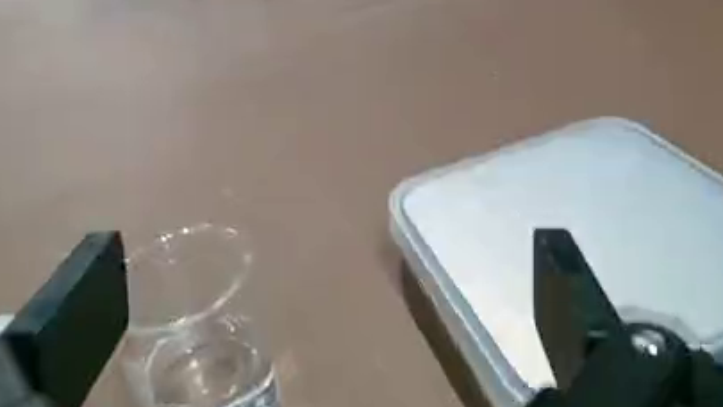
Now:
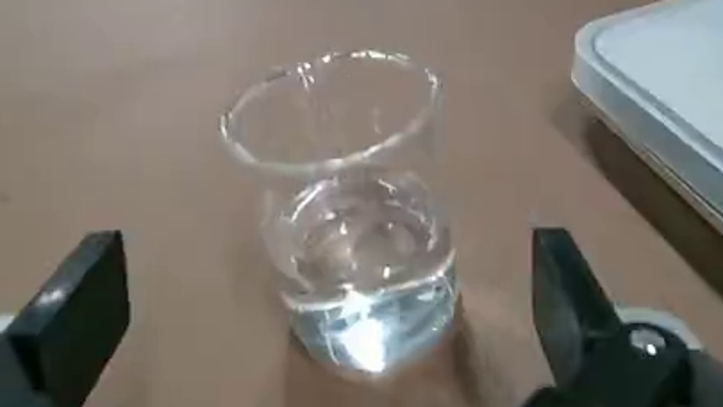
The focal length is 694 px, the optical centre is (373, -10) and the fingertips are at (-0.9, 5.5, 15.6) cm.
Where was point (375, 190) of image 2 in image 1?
[220, 329]
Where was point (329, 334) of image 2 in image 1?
out of view
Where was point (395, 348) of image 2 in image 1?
out of view
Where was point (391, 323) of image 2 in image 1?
out of view
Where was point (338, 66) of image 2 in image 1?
[189, 239]
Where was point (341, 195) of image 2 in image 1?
[195, 335]
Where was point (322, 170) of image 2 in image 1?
[165, 330]
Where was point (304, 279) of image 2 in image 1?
[161, 406]
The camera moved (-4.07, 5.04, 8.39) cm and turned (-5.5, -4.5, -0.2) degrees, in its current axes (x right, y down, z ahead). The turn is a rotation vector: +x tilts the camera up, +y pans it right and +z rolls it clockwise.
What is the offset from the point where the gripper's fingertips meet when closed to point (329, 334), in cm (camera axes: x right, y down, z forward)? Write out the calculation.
In image 1: out of view, so can't triangulate
Estimated depth ≈ 18.3 cm
Right of the camera = (x - centre x) · depth / focal length = (329 - 373) · 18.3 / 694 = -1.2 cm
Down from the camera = (y - centre y) · depth / focal length = (334 - (-10)) · 18.3 / 694 = 9.1 cm
From the fingertips = (right, down, depth) - fingertips = (-1.2, 9.1, 18.3) - (-0.9, 5.5, 15.6) = (-0.3, 3.6, 2.7) cm
Between the fingers? no
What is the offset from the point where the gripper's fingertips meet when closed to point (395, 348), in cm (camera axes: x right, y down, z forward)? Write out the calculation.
In image 1: out of view, so can't triangulate
Estimated depth ≈ 18.5 cm
Right of the camera ≈ 0.6 cm
Down from the camera ≈ 9.7 cm
From the fingertips = (right, down, depth) - fingertips = (0.6, 9.7, 18.5) - (-0.9, 5.5, 15.6) = (1.5, 4.2, 2.9) cm
Between the fingers? no
